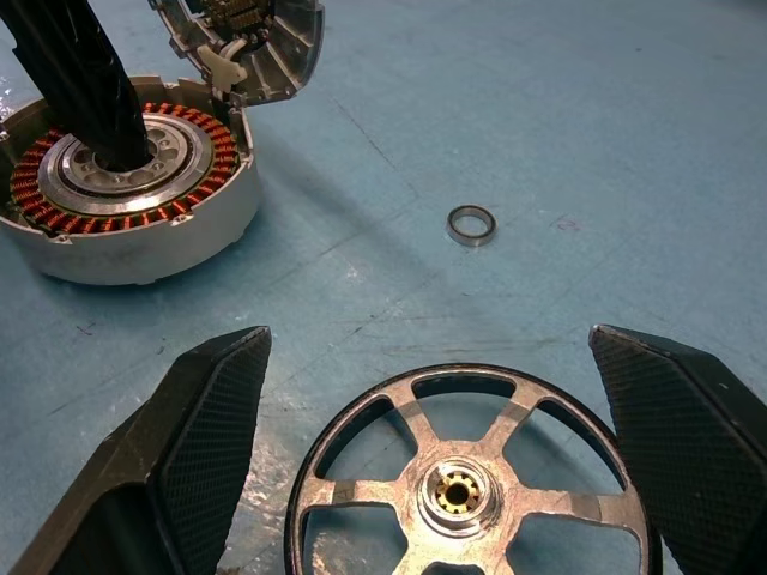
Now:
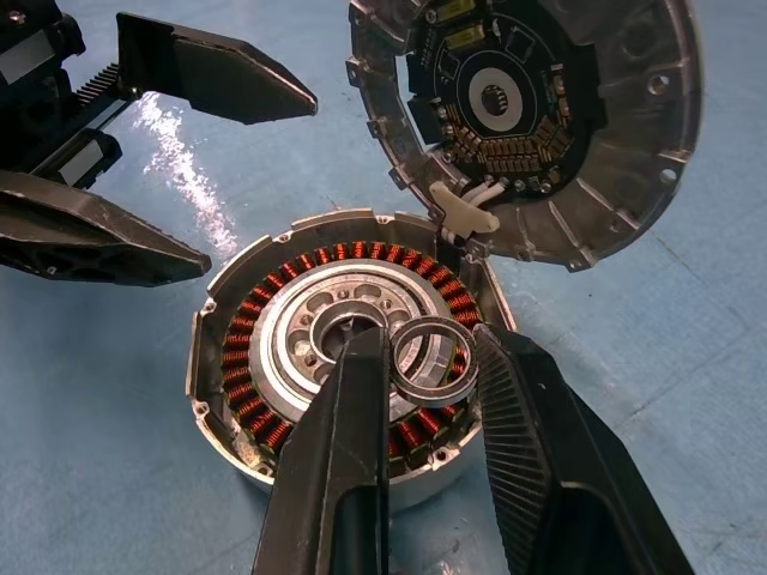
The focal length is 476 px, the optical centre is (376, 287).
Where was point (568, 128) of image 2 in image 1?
out of view
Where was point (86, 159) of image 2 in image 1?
out of view
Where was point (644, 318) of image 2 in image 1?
[345, 193]
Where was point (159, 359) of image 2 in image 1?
out of view
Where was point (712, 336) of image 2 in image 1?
[392, 202]
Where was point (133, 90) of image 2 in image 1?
out of view
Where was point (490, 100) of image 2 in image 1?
out of view
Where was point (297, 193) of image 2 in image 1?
hidden
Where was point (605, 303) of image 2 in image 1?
[318, 184]
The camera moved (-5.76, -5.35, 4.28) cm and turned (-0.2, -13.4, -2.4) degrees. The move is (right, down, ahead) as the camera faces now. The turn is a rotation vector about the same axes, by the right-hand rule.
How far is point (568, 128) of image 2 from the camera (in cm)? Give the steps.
In image 1: out of view, so can't triangulate
Depth ≈ 10.4 cm
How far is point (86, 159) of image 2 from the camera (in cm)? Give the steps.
In image 1: out of view, so can't triangulate
Depth ≈ 15.7 cm
